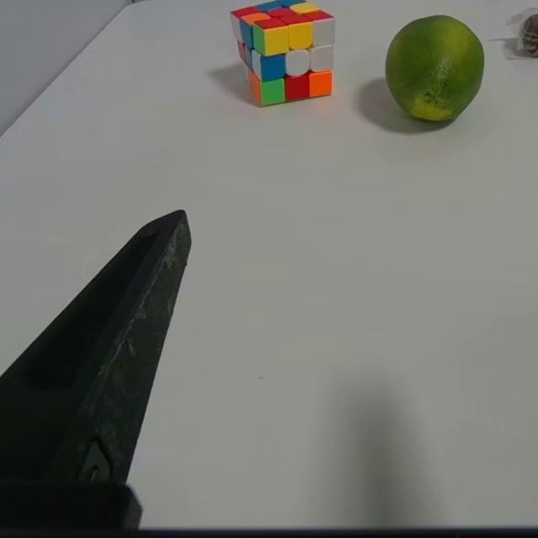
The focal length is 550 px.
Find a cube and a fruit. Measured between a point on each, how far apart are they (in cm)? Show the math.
Cube: pixel (281, 29), depth ≈ 36.8 cm
Fruit: pixel (434, 61), depth ≈ 33.1 cm
Offset in the image plane ≈ 10.3 cm
Depth offset = 36.8 − 33.1 = 3.7 cm
Total distance = √(offset in the image plane² + depth offset²) = √(10.3² + 3.7²) = 10.9 cm
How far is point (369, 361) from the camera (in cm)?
22.7
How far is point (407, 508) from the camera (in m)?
0.181
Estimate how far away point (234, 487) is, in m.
0.188
